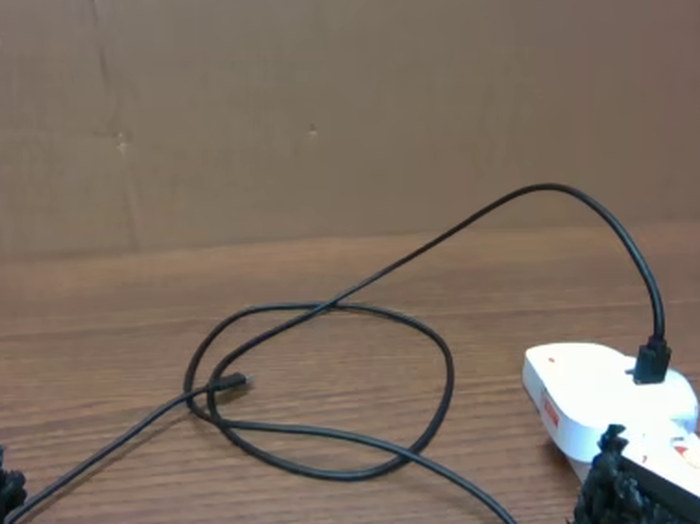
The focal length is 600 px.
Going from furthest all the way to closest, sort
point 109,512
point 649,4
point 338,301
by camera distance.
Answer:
point 649,4
point 338,301
point 109,512

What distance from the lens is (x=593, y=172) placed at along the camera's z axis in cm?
63.0

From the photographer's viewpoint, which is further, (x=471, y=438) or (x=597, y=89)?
(x=597, y=89)

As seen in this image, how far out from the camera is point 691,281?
0.53 metres

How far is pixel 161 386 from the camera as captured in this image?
411 millimetres

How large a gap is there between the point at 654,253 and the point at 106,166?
0.53 metres

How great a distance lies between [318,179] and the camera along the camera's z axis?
0.61m

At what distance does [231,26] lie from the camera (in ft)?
1.78

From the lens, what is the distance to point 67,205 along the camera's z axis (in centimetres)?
60.1

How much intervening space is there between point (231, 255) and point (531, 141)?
319 millimetres

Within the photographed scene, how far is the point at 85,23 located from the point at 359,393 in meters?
0.42

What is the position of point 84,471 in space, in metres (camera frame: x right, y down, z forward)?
(-0.156, 0.123, 0.337)

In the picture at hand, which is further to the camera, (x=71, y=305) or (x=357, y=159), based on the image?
(x=357, y=159)

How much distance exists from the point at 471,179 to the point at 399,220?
0.272 ft

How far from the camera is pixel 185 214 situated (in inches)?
24.17

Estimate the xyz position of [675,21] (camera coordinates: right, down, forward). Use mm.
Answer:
(296, -221, 575)

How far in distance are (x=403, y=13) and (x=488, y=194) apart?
199 mm

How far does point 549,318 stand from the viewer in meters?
0.48

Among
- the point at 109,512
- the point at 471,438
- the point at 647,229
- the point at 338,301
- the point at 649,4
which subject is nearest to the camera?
the point at 109,512

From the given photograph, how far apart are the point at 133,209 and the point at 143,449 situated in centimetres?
31.9

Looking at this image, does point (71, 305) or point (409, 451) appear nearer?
point (409, 451)

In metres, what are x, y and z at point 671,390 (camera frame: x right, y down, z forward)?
(0.157, 0.063, 0.309)

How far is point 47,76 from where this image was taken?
0.55m
